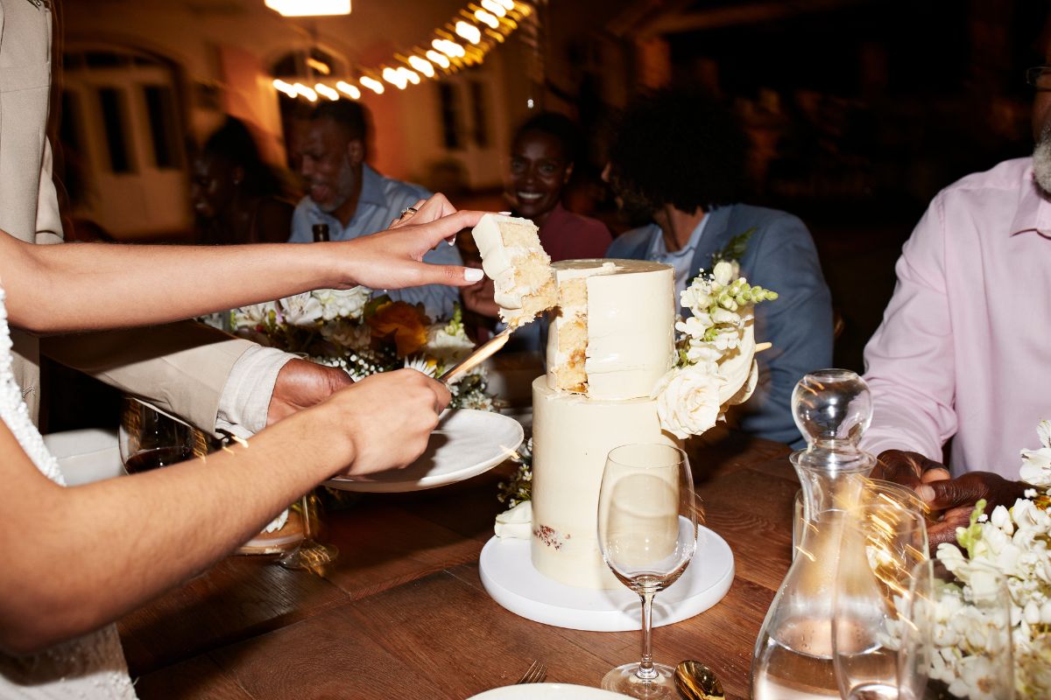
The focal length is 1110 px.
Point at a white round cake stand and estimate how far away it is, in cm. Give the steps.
Location: (603, 604)
Opposite edges: (487, 589), (729, 589)
Apparent span = 729 − 487 = 242 px
Actual span ≈ 21.7 cm
Depth = focal length × actual span / apparent span = 1110 × 21.7 / 242 = 99.5 cm
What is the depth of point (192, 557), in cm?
72.1
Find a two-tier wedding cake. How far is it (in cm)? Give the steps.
Location: (611, 378)
Opposite edges: (558, 579), (643, 262)
Apparent span = √((643 − 558)² + (579 − 262)²) = 328 px
Actual span ≈ 29.4 cm
Depth = focal length × actual span / apparent span = 1110 × 29.4 / 328 = 99.5 cm
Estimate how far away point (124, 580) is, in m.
0.70
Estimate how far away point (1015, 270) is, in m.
1.39
